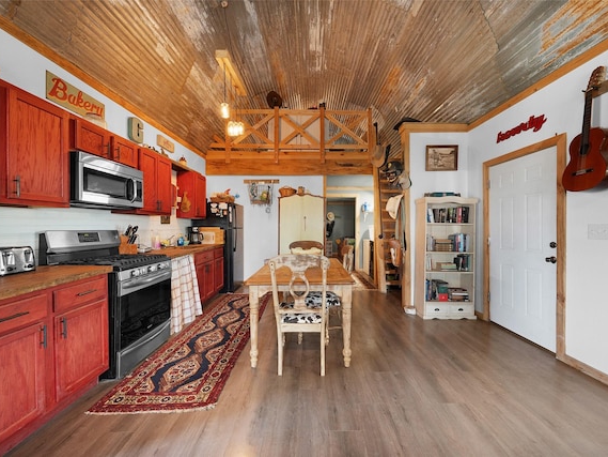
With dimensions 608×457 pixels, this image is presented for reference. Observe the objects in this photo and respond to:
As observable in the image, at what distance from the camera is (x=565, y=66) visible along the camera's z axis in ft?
7.80

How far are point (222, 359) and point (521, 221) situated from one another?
3541mm

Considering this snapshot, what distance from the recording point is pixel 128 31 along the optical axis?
8.87 ft

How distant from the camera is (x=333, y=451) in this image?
1.45 m

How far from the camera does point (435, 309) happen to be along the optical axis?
3.51 metres

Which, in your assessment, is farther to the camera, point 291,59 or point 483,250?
point 291,59

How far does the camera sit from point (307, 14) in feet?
11.6

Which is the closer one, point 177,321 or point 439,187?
point 177,321

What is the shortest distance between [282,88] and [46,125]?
4.42 meters

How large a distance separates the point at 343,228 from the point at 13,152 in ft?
30.5

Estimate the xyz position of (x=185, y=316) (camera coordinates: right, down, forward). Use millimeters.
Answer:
(-1475, 1094, 3313)

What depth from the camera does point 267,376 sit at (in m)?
2.20

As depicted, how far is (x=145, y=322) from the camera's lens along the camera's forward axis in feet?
8.26

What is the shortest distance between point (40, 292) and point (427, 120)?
489cm

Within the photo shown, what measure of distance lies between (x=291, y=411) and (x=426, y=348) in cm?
163

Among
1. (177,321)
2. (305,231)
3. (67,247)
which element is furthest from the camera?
(305,231)

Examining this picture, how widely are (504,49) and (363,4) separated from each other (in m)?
1.71

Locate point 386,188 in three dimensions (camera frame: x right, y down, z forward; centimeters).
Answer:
(170, -81, 532)

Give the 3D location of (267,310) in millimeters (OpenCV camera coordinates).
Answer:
(-531, 1221, 3902)

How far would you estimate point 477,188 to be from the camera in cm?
360

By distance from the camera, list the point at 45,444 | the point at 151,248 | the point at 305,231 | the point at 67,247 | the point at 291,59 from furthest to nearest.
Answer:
the point at 305,231, the point at 291,59, the point at 151,248, the point at 67,247, the point at 45,444

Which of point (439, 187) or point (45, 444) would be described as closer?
point (45, 444)

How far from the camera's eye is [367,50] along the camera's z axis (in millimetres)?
3958
